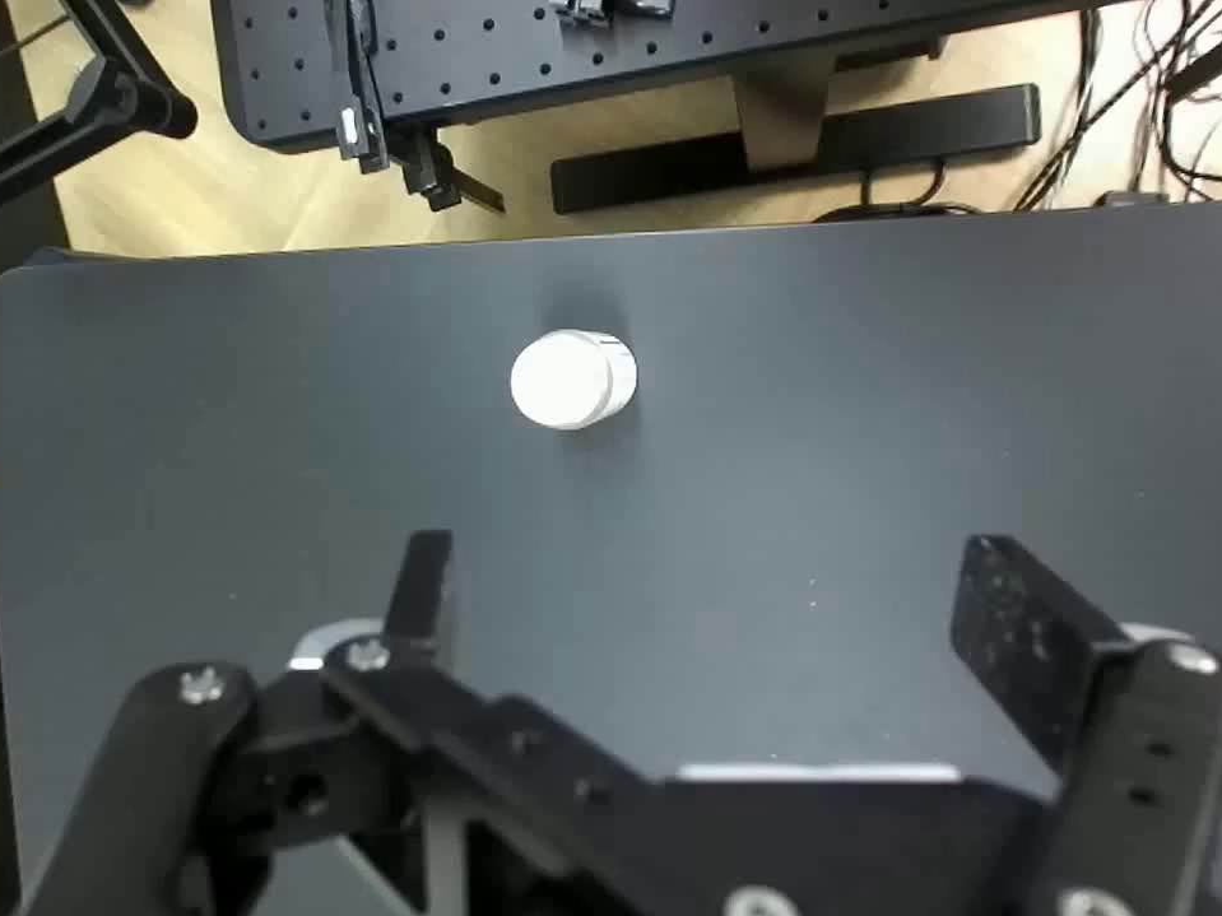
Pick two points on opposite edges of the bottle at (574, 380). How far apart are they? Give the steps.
Physical size ≈ 4.9 cm
Edge pixels: (574, 329), (574, 429)
Size in the image = 429 − 329 = 100 px
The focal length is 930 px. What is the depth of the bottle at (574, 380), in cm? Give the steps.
Depth = focal length × physical size ÷ size in the image = 930 × 4.9 ÷ 100 = 45.6 cm
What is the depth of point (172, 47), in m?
1.42
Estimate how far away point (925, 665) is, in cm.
52.5
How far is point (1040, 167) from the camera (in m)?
1.14
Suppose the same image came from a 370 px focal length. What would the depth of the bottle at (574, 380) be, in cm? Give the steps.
Depth = focal length × physical size ÷ size in the image = 370 × 4.9 ÷ 100 = 18.1 cm
